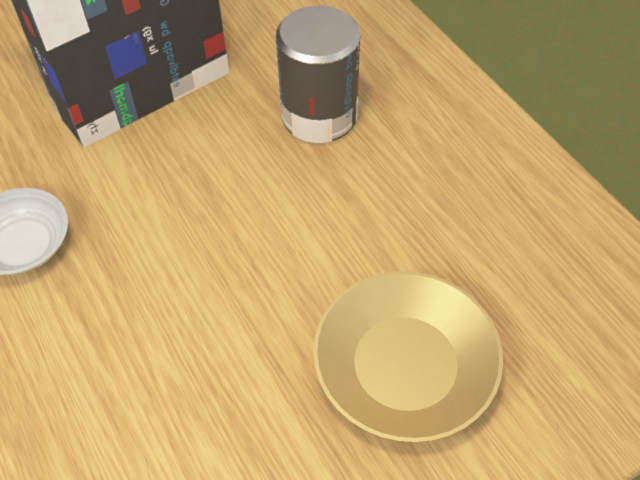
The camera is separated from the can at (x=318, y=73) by 0.69 m.
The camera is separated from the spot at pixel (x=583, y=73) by 2.12 m.
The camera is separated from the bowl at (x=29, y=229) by 0.71 m.
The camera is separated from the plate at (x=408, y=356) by 0.63 m.
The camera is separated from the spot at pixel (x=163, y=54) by 0.75 m.
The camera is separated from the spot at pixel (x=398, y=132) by 0.77 m.
